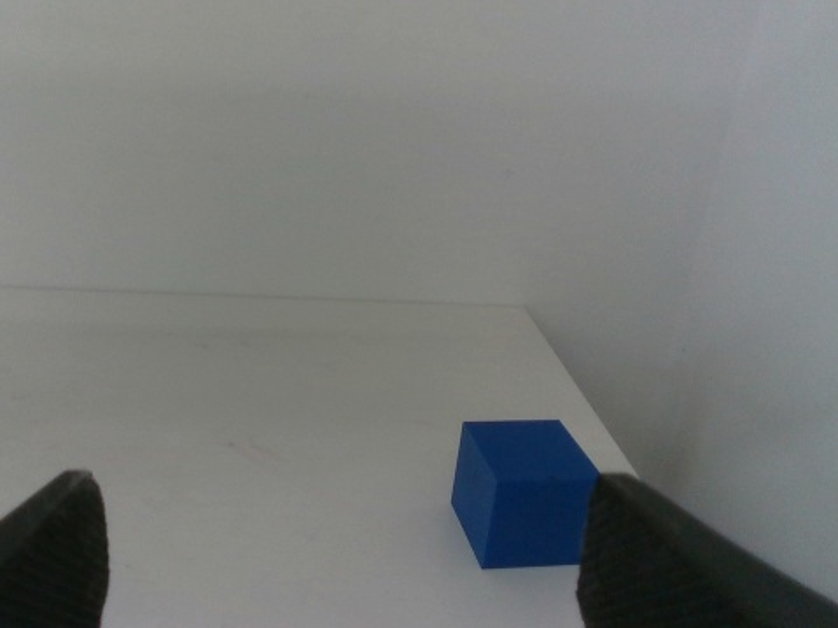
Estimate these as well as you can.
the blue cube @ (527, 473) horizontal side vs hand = Right.
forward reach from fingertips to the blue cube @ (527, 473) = 8.4in.
